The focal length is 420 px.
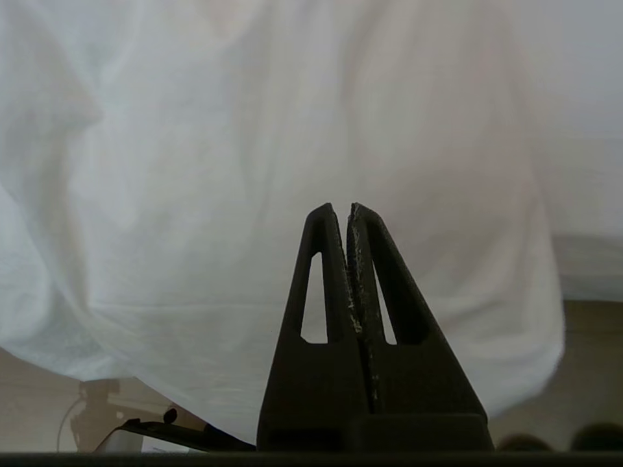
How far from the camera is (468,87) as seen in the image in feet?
0.63

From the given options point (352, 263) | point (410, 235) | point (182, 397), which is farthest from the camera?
point (182, 397)

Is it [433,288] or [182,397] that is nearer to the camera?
[433,288]

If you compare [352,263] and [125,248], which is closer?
[352,263]

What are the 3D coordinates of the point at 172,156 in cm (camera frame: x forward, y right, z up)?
(20.1, -6.7, 3.7)

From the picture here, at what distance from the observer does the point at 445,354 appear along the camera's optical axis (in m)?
0.08

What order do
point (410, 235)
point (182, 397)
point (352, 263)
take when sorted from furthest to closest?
point (182, 397)
point (410, 235)
point (352, 263)

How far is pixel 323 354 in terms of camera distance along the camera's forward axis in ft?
0.27

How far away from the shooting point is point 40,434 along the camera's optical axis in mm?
1320

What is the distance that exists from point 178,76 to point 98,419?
1352mm

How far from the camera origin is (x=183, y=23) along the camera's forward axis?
7.67 inches

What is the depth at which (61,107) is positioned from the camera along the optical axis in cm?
23.4

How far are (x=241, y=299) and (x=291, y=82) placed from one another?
10.7 centimetres

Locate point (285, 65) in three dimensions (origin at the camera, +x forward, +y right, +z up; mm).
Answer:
(173, -11, 69)

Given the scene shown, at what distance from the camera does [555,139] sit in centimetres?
22.6

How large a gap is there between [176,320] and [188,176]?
0.287 ft

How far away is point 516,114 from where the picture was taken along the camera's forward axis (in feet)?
0.70

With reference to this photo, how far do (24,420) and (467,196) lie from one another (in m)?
1.65

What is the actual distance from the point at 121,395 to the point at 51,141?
1.19 meters

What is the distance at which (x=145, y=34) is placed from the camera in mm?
207

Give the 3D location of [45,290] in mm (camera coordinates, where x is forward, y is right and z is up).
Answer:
(354, -226, -48)

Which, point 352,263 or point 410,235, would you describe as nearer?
point 352,263

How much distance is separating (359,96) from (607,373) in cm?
74.1
